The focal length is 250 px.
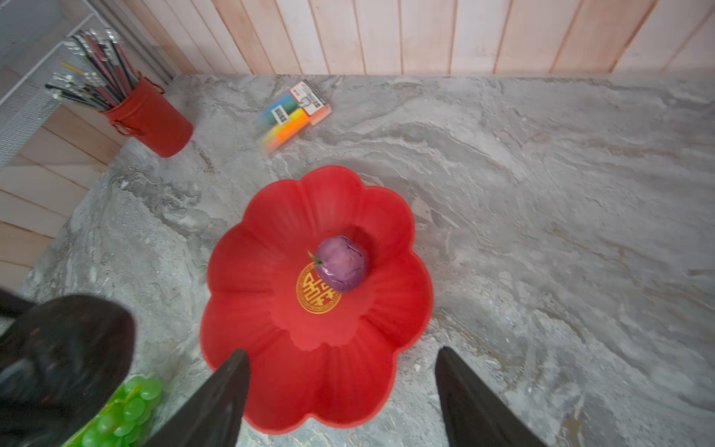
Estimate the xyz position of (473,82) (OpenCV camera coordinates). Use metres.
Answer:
(0.192, -0.190, 0.369)

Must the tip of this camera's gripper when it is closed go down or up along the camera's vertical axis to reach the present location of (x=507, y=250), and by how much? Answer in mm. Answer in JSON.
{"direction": "up", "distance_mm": 21}

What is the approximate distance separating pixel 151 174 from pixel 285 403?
0.507 meters

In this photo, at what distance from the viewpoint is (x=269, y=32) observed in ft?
1.558

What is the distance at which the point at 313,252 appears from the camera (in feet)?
1.082

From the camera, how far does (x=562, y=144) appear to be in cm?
29.5

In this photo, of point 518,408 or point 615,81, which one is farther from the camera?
point 615,81

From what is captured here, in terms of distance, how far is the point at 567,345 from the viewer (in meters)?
0.223

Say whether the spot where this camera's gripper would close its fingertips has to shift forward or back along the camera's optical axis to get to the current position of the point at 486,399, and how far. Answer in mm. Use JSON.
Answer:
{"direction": "back", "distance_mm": 26}

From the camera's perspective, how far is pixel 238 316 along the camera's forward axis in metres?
0.290

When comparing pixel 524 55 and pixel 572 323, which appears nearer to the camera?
pixel 572 323

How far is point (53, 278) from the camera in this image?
1.547 feet

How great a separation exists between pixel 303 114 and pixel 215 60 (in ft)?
1.082

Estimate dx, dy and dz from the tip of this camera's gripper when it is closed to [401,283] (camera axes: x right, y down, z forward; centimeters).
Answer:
(5.9, 1.0, 16.3)

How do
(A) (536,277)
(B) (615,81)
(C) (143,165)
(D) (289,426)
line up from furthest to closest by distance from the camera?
(C) (143,165)
(B) (615,81)
(A) (536,277)
(D) (289,426)

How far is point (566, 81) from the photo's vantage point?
32.7 cm

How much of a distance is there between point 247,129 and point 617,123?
54.0 centimetres

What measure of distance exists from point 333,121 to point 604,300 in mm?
390

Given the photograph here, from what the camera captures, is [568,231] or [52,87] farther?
[52,87]

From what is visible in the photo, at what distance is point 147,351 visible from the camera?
0.347m

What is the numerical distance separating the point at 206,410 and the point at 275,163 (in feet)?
1.280

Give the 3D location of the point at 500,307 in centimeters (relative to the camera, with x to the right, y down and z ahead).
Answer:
(15.6, 8.0, 24.9)

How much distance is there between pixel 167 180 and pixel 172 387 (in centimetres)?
34.8

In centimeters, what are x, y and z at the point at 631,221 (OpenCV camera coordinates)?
(28.3, 0.1, 24.6)

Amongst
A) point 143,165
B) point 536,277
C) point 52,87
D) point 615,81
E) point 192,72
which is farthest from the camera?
point 192,72

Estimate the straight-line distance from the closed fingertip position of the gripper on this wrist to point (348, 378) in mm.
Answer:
170

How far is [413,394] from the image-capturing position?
0.789 ft
